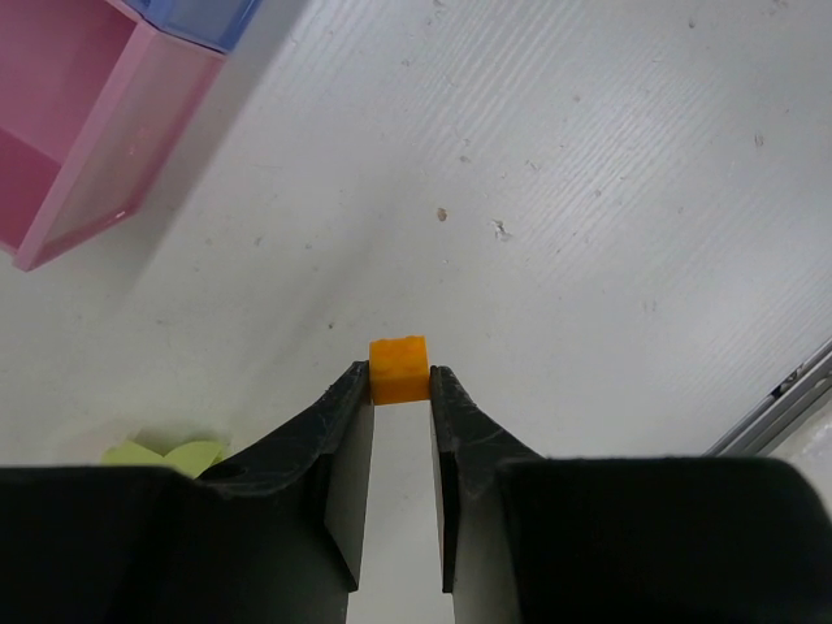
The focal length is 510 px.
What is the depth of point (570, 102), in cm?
20.6
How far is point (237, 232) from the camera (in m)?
0.211
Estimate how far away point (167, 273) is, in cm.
21.5
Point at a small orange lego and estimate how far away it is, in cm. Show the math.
Position in the image: (398, 369)
Edge pixels: (396, 338), (402, 402)
Size in the image = √((402 − 396)² + (402 − 338)²) = 64 px
Physical size ≈ 1.8 cm
Distance = focal length × physical size / size in the image = 510 × 1.8 / 64 = 14.3 cm
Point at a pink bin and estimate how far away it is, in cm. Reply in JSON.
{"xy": [78, 169], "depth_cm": 12.9}
